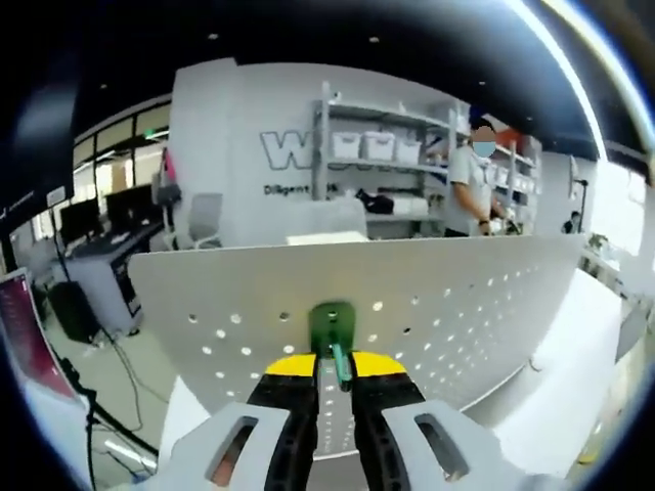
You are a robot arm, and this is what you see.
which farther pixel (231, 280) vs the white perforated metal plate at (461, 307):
white perforated metal plate at (461, 307)
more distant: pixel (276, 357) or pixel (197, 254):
pixel (276, 357)
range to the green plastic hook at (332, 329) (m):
0.113
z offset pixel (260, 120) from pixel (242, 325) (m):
1.974
